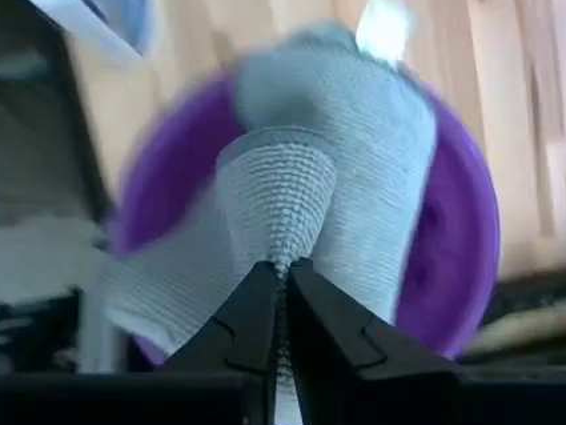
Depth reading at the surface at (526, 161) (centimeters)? 33.3 centimetres.
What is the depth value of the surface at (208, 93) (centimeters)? That's 17.6 centimetres.
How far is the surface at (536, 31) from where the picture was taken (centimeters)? Somewhere near 31.7 centimetres.
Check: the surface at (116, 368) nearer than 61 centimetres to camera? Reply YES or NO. YES
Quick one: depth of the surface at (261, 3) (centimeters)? The camera is 29.6 centimetres from the surface at (261, 3).
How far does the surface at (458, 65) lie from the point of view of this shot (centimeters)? Close to 31.6 centimetres.
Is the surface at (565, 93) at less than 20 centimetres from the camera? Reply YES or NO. NO
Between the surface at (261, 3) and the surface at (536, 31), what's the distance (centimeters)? Around 19.3 centimetres.
